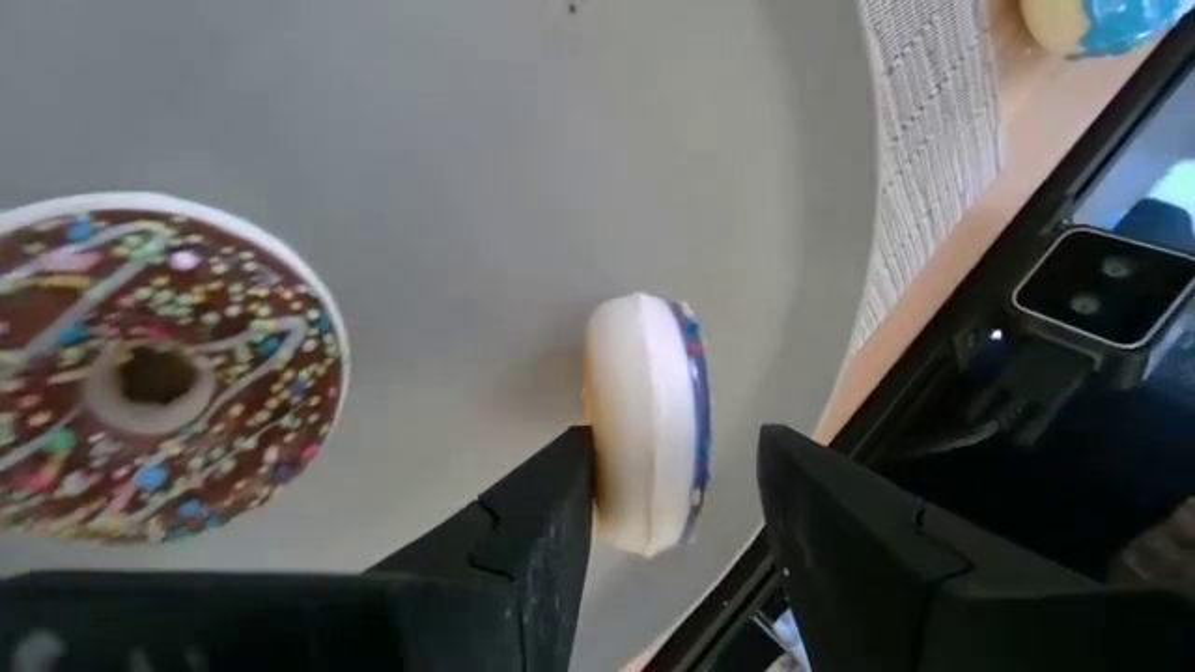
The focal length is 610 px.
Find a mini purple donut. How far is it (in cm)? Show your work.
Position in the image: (650, 439)
Opposite edges: (592, 425), (710, 425)
Apparent span = 710 − 592 = 118 px
Physical span ≈ 2.0 cm
Distance = focal length × physical span / apparent span = 610 × 2.0 / 118 = 10.3 cm
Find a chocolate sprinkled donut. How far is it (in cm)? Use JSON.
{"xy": [152, 374], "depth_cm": 7.9}
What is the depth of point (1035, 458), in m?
0.218
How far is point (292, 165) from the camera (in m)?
0.090
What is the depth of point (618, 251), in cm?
13.1
